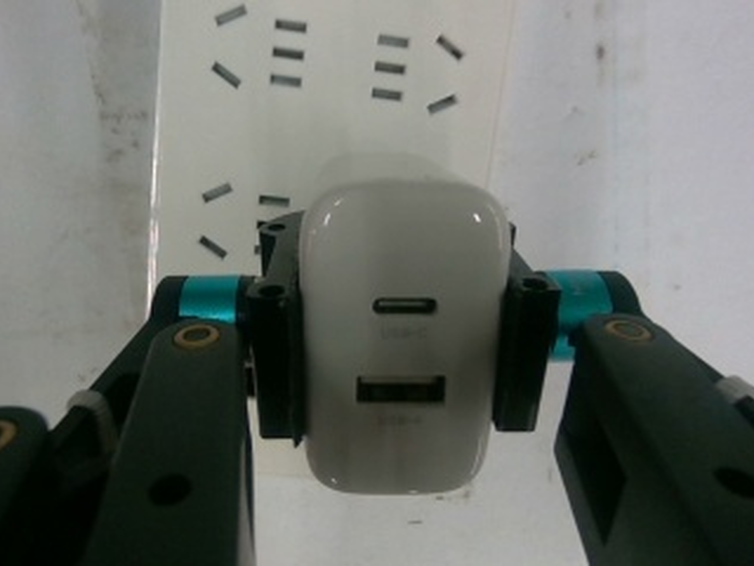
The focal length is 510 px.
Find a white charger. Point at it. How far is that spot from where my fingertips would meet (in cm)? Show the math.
Where the fingertips would meet: at (381, 312), depth ≈ 11.2 cm
White charger: at (406, 239), depth ≈ 8.0 cm
Ahead = object depth - fingertip depth = 8.0 - 11.2 = -3.2 cm
Right of the fingertips ≈ 0.1 cm
Down from the fingertips ≈ -1.3 cm
Distance = √(ahead² + right² + down²) = √((-3.2)² + 0.1² + (-1.3)²) = 3.5 cm
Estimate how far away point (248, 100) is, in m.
0.125
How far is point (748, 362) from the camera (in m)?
0.184
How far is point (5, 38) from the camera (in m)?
0.145
